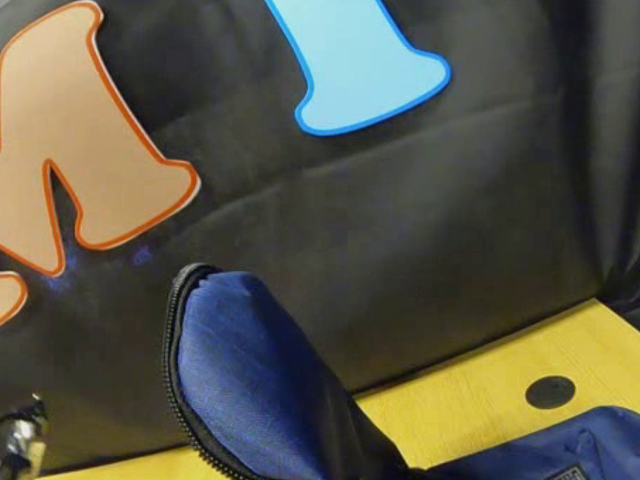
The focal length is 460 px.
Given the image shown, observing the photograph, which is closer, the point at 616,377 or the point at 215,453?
the point at 215,453

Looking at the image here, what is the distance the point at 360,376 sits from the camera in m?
0.534

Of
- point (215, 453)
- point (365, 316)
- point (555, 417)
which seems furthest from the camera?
point (365, 316)

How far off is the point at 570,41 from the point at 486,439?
510 millimetres

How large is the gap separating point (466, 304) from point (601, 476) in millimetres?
296

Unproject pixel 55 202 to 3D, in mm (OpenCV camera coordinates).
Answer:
(-290, -56, 436)

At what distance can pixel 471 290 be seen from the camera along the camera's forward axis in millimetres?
497

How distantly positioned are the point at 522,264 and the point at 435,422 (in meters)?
0.231

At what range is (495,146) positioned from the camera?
0.446m

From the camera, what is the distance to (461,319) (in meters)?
0.512

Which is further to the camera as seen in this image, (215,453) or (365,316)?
(365,316)

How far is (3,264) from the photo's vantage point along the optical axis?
445mm

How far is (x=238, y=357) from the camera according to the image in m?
0.120

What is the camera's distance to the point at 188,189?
1.468ft

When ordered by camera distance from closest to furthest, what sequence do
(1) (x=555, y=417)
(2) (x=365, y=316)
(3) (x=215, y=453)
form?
(3) (x=215, y=453) < (1) (x=555, y=417) < (2) (x=365, y=316)

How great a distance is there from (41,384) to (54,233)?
25.6cm

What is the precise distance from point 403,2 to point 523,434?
0.522 metres

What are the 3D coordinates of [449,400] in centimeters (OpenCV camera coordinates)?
(14.9, 20.6, 47.1)

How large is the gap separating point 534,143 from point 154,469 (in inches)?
27.91

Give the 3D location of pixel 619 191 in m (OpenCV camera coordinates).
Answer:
(0.358, -0.080, 0.458)

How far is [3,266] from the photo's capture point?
44.5cm

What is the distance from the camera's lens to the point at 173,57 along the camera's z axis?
41.9 cm

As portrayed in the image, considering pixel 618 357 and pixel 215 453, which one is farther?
pixel 618 357
